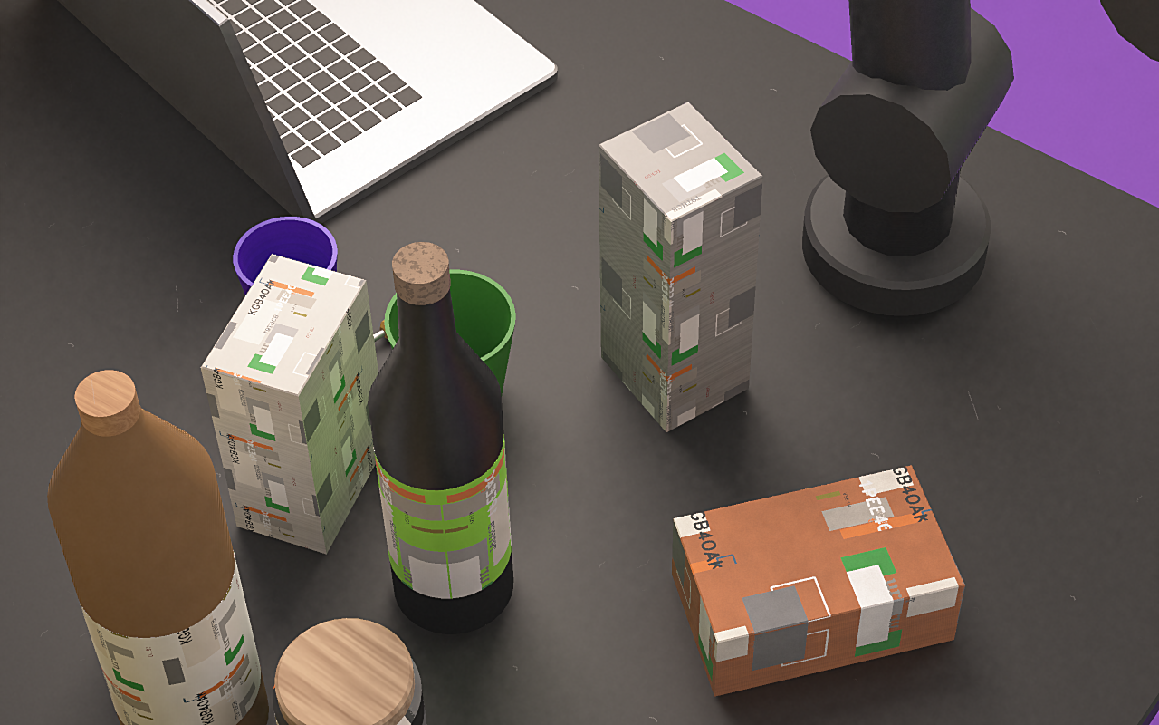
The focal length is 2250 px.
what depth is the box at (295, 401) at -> ~1.32m
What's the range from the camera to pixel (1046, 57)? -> ~3.00m
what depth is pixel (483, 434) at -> ~1.26m
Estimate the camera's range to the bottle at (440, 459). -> ~1.26m
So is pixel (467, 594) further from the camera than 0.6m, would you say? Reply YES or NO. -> YES
